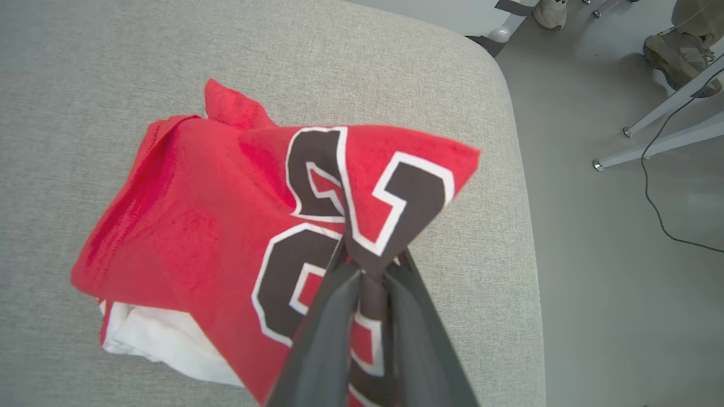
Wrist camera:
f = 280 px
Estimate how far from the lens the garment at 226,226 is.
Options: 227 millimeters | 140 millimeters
140 millimeters
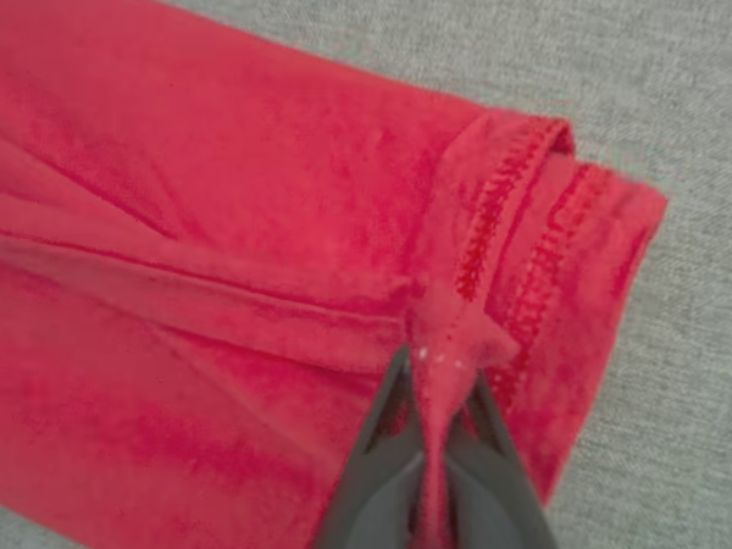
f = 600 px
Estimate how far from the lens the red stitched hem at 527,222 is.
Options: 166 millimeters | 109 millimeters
109 millimeters
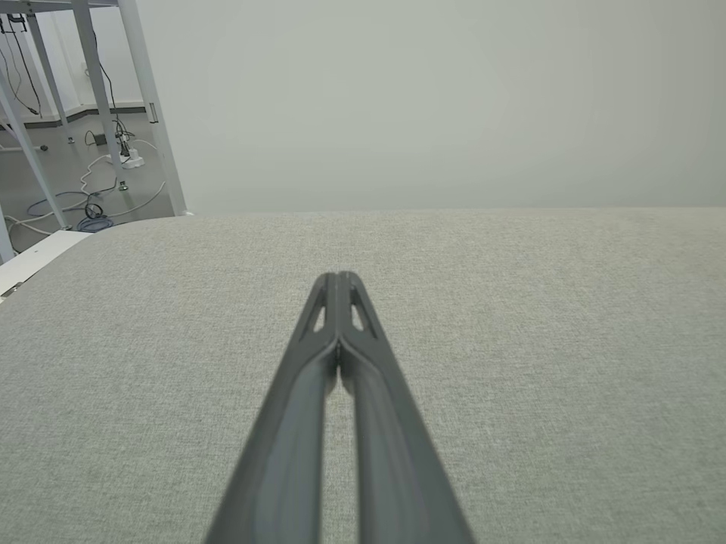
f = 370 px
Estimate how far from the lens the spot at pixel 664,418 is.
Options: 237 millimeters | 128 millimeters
237 millimeters
